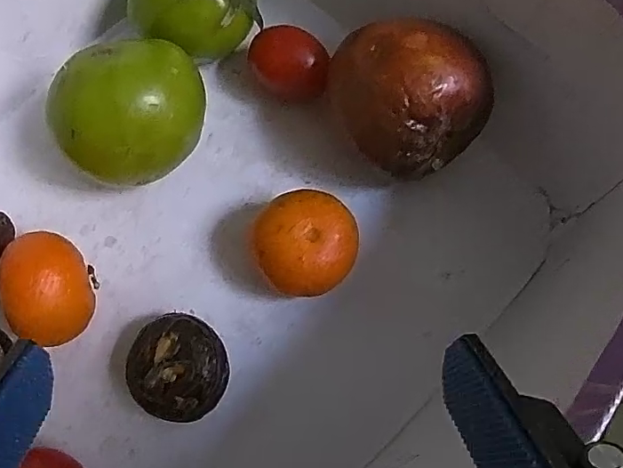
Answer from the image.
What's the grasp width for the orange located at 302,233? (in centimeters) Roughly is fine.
4 cm
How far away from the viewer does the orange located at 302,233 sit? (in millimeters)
196 mm
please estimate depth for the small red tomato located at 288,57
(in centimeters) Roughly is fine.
23 cm
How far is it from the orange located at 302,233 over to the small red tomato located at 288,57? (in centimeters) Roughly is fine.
8 cm
